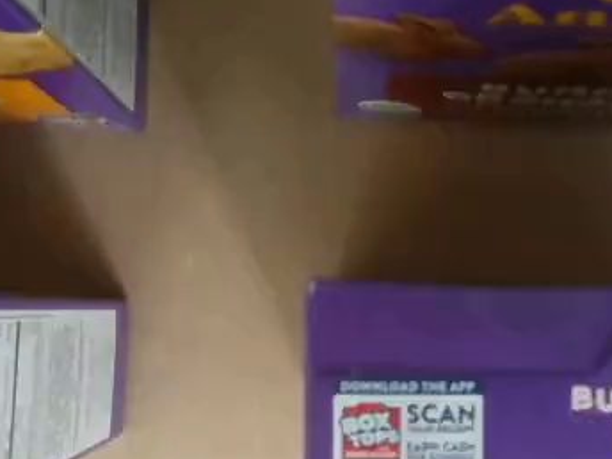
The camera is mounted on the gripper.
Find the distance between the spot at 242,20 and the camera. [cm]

38.5

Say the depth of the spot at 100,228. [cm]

38.2

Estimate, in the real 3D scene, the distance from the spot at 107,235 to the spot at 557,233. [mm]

159

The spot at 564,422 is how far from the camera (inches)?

6.8

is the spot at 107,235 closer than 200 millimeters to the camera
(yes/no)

No

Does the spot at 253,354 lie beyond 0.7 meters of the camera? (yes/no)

No

